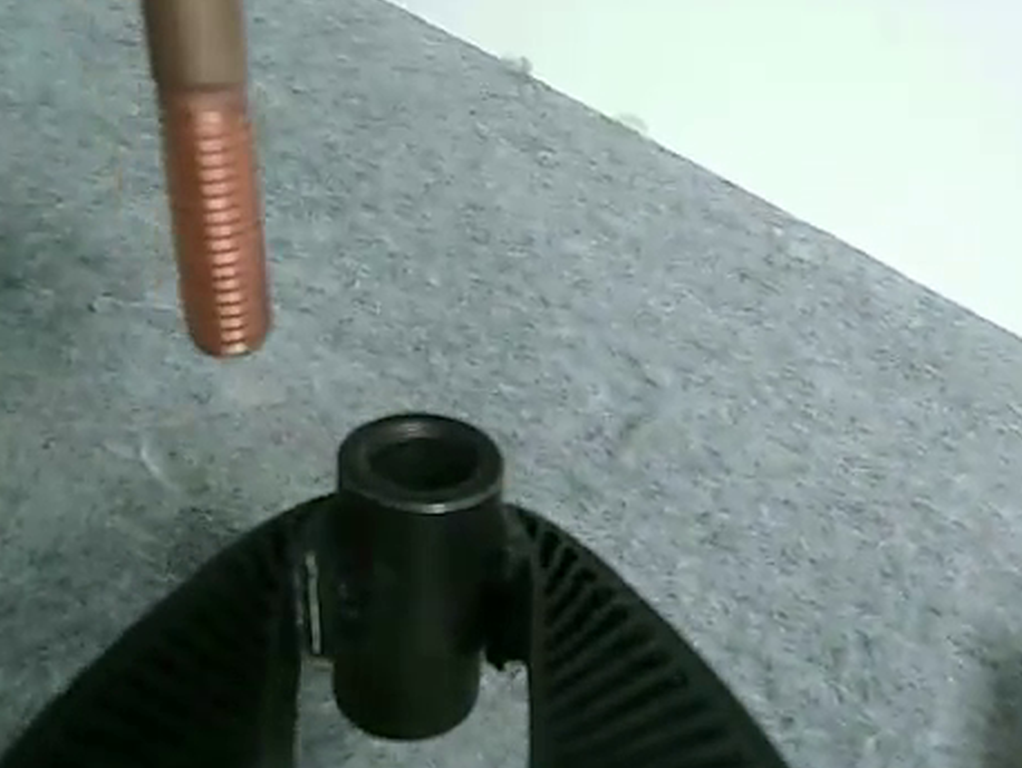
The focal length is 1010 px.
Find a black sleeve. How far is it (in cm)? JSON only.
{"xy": [411, 568], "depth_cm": 11.0}
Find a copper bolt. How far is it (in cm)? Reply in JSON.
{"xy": [204, 132], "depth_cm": 9.8}
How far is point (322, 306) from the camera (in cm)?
30.2
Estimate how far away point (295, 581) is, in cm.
11.1
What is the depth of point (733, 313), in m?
0.361
